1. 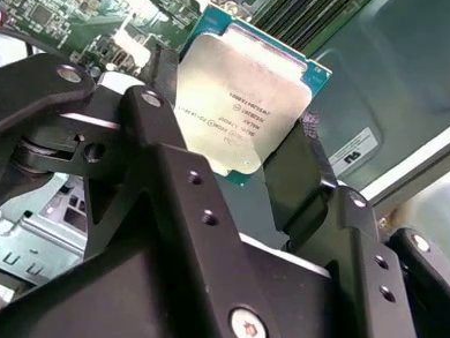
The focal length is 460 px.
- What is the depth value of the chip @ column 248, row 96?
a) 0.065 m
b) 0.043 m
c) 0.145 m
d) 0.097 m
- c)
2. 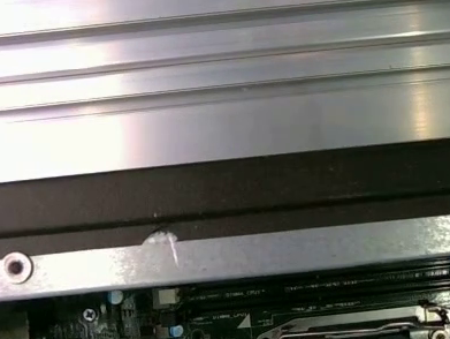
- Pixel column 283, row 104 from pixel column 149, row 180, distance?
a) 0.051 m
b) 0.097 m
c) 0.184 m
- c)
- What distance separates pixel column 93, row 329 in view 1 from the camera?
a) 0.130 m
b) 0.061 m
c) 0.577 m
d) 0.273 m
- b)
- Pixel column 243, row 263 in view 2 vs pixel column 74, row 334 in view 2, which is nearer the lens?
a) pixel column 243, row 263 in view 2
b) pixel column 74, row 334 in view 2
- a)
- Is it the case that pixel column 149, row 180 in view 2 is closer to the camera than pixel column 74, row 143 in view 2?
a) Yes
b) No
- a)
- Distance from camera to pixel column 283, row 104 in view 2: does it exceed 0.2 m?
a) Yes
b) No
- a)
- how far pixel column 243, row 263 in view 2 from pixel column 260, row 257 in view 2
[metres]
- 0.003 m.
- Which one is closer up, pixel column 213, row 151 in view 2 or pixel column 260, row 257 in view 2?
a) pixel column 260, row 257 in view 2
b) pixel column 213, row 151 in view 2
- a)
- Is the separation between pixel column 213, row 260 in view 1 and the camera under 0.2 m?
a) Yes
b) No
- a)
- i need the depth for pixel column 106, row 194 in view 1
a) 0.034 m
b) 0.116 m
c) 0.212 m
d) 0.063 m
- b)
